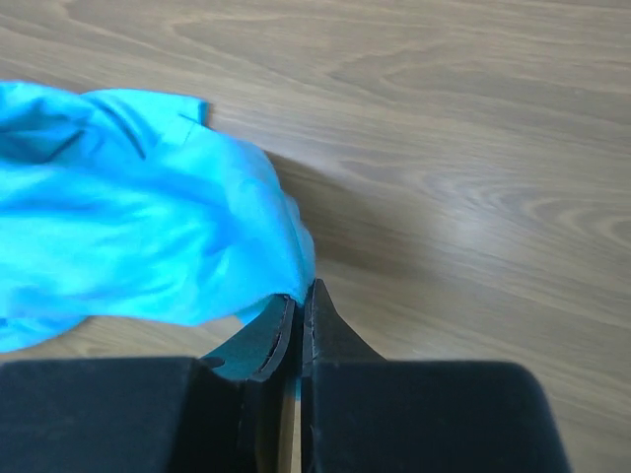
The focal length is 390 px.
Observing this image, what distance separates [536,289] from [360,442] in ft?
0.847

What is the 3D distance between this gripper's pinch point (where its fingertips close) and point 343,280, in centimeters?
13.1

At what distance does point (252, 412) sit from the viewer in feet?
0.161

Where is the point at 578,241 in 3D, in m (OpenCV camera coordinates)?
(0.163, 0.002, 0.240)

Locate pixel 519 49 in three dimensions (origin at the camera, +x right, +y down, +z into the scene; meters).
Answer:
(0.127, -0.120, 0.243)

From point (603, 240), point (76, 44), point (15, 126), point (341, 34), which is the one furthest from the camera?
point (76, 44)

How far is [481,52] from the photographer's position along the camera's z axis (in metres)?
0.249

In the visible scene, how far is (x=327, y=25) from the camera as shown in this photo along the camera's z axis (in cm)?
27.2

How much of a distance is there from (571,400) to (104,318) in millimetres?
356

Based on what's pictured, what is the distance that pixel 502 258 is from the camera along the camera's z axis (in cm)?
25.2

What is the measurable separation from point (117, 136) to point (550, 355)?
34.6 cm

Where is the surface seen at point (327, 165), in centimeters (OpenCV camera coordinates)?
(0.7, -5.3, 27.7)

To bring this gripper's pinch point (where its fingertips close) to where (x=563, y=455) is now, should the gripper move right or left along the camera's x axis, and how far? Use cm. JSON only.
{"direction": "right", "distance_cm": 2.4}

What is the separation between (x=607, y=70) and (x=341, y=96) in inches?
6.42

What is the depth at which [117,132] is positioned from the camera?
0.984 feet

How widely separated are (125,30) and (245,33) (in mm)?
106

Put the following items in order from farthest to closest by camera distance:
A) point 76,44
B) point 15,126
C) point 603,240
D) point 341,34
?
1. point 76,44
2. point 15,126
3. point 341,34
4. point 603,240

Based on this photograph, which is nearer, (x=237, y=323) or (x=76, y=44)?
(x=237, y=323)

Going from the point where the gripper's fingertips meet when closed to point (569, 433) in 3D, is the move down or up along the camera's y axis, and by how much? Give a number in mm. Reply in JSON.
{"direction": "down", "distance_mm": 105}

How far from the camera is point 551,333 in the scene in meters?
0.247

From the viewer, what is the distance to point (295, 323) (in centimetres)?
10.2

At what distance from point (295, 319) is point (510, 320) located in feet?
0.659

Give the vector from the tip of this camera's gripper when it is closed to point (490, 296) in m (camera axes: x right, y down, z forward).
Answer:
(0.119, 0.018, 0.105)

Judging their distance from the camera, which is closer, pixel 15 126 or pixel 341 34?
pixel 341 34

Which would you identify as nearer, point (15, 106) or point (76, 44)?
point (15, 106)

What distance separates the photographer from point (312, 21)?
27.5cm

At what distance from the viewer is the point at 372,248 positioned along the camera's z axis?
0.272 meters
